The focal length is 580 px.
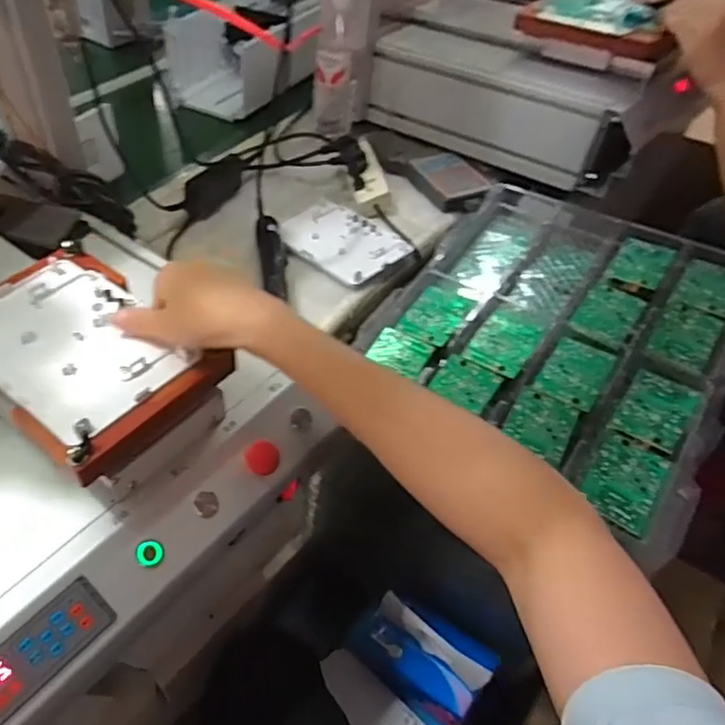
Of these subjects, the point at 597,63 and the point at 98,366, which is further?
the point at 597,63

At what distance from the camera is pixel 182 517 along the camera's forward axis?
1.411 ft

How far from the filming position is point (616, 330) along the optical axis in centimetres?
74.1

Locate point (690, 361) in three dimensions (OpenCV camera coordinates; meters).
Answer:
(0.344, 0.009, 0.722)

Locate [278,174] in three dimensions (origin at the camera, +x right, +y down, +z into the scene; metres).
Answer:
(-0.152, -0.306, 1.030)

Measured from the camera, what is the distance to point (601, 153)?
3.118 feet

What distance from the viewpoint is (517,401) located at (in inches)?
25.85

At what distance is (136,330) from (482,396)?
37.3 cm

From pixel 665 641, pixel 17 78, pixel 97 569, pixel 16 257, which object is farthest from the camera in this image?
pixel 17 78

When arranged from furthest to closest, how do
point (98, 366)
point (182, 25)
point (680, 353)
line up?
point (182, 25) > point (680, 353) > point (98, 366)

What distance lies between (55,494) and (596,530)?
372mm

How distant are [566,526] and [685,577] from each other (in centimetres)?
74.4

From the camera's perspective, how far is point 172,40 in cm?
122.8

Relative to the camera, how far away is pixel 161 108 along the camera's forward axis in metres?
1.265

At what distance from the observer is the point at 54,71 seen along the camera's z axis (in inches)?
23.87

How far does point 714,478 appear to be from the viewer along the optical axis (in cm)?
134.4

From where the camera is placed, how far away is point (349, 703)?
70.2 centimetres

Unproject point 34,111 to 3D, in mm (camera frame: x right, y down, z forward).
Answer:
(-358, -269, 624)

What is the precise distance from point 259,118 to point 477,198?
1.597 feet

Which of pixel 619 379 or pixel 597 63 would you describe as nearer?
pixel 619 379

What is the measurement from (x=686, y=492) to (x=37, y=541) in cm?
59.0

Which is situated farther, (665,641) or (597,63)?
(597,63)

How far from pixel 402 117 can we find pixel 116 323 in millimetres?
790
